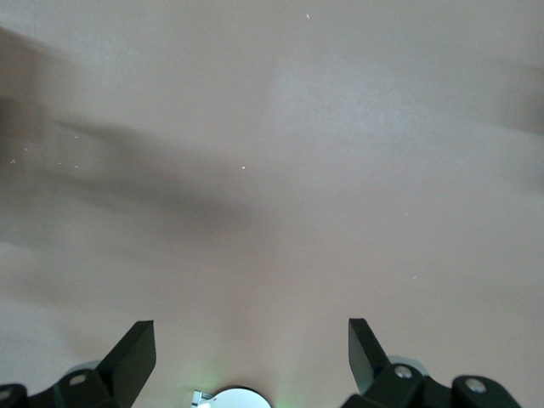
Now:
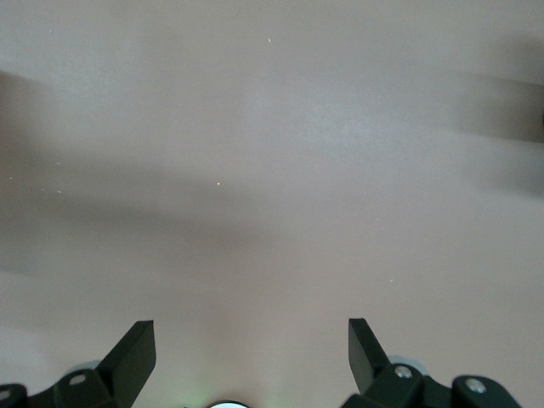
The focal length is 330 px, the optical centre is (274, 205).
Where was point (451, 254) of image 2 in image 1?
[479, 254]
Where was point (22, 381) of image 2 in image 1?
[34, 353]
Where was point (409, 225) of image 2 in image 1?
[438, 222]
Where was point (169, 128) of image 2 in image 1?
[194, 106]
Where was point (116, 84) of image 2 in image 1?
[141, 55]
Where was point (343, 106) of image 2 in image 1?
[381, 93]
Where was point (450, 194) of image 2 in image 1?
[484, 192]
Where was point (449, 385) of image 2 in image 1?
on the gripper
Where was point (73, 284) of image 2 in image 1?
[87, 262]
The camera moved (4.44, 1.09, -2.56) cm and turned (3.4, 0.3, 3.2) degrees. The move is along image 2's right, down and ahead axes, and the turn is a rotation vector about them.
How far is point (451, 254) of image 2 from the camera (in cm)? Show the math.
In image 1: (479, 254)
Lens distortion: small
Corrected for the turn = (479, 254) rotated by (-3.4, -0.3, -3.2) degrees = (482, 262)
Parallax in x = 482 - 451 = 31 px
Pixels from centre = 482 - 274 = 208 px
Depth = (focal length * move right - pixels from centre * move ahead) / parallax = (330 * 4.44 - 208 * (-2.56)) / 31 = (1465.2 - (-532.48)) / 31 = 1997.68 / 31 = 64.4 cm
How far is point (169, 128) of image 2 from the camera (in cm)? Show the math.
In image 1: (194, 106)
Lens distortion: small
Corrected for the turn = (194, 106) rotated by (-3.4, -0.3, -3.2) degrees = (189, 131)
Parallax in x = 189 - 169 = 20 px
Pixels from centre = 189 - 274 = -85 px
Depth = (focal length * move right - pixels from centre * move ahead) / parallax = (330 * 4.44 - (-85) * (-2.56)) / 20 = (1465.2 - 217.6) / 20 = 1247.6 / 20 = 62.4 cm
